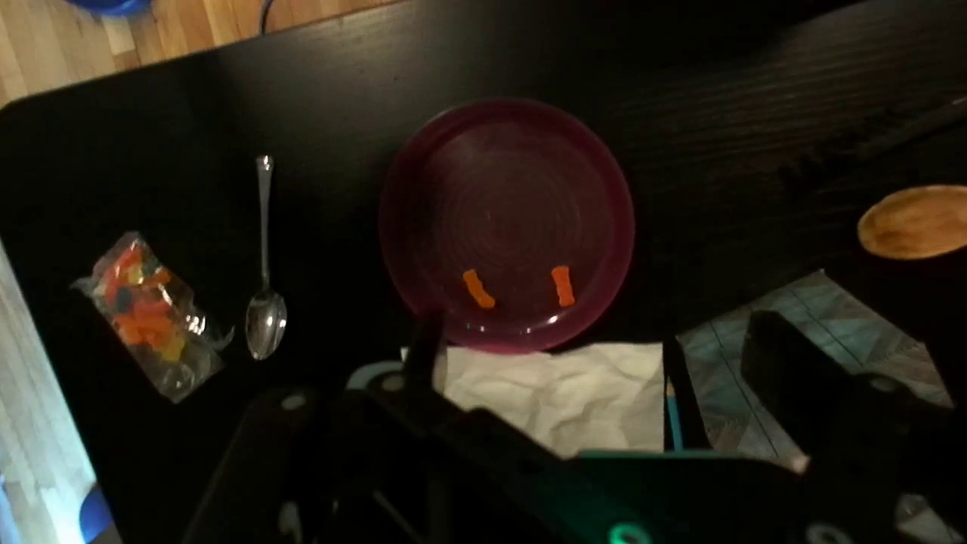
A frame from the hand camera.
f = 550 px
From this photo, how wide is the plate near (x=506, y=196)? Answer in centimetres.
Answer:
About 18.9 cm.
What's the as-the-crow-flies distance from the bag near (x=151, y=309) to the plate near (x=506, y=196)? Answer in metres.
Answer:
About 0.327 m.
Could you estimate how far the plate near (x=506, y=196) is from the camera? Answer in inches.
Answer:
About 16.2 in.
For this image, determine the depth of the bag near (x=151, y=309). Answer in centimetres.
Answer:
About 48.3 cm.
